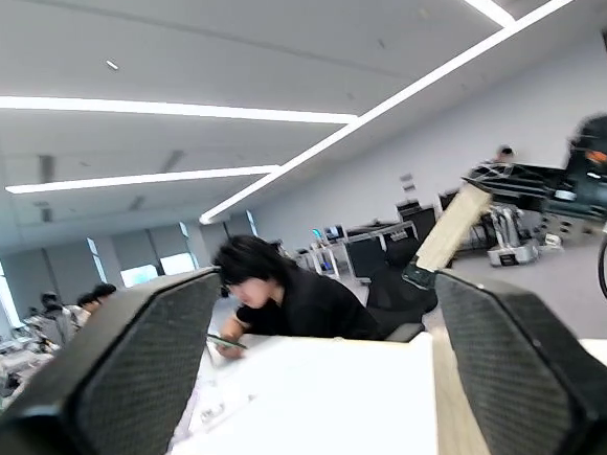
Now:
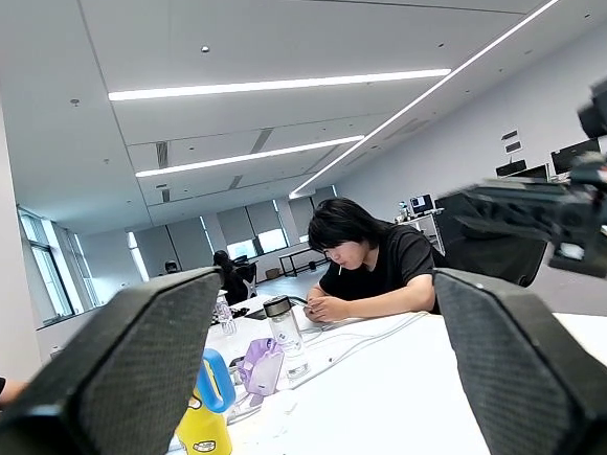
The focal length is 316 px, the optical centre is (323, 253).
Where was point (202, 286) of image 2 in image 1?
on the gripper
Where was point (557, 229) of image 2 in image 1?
moved
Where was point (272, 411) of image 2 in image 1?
out of view
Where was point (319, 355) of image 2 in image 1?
[237, 392]
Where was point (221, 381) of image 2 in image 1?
hidden
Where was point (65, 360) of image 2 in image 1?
on the gripper
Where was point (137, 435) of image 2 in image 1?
on the gripper
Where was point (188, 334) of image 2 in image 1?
on the gripper
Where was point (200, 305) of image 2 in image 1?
on the gripper
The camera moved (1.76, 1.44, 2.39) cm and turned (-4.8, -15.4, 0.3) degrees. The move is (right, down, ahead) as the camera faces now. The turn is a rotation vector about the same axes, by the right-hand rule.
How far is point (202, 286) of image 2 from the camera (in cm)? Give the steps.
Match in image 1: it moves with the camera, so can't triangulate
Depth: about 8.4 cm
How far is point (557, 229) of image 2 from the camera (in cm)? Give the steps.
Match in image 1: it moved, so can't triangulate
Depth: about 18.2 cm
